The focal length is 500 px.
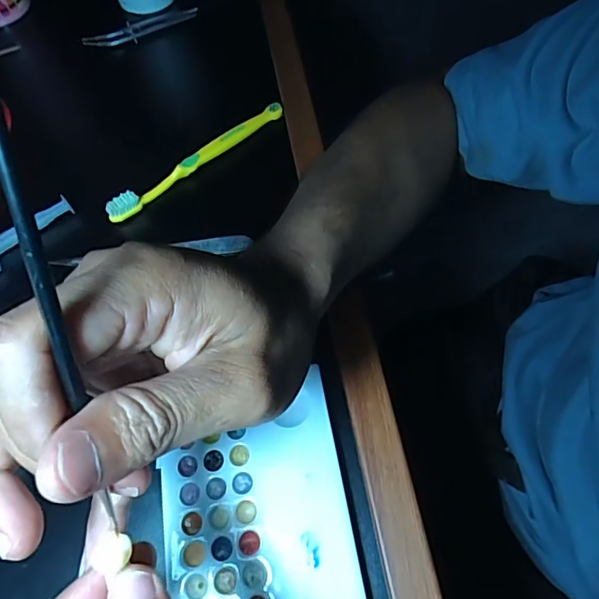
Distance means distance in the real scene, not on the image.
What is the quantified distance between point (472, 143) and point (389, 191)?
90mm

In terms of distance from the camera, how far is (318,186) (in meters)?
0.263

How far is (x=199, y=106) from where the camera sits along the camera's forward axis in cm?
64.2

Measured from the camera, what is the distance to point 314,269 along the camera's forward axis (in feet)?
0.716

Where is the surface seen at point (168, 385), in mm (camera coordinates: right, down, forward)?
(-39, 25, 148)

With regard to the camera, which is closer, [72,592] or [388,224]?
[72,592]

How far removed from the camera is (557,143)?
29.0 cm

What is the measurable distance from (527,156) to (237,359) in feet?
0.810

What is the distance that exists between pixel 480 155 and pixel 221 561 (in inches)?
11.41

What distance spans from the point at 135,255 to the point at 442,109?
0.253 meters

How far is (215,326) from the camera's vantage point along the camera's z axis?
6.34 inches

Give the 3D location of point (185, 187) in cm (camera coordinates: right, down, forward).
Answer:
(-8.7, -8.7, 37.7)

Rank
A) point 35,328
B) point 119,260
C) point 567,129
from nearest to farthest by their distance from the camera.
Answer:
point 35,328, point 119,260, point 567,129

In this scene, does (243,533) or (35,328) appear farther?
(243,533)

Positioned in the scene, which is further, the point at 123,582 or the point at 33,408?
the point at 123,582

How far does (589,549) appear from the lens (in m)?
0.367

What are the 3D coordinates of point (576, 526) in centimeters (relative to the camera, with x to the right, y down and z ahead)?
(20.9, 17.1, 37.9)

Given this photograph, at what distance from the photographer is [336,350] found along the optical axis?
0.290 m

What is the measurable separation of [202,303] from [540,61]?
0.829 ft

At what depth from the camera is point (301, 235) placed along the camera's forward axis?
230 millimetres

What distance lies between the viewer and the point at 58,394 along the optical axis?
131 millimetres

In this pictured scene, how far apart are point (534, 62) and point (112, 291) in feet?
0.900

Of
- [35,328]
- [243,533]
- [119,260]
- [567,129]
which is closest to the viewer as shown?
[35,328]
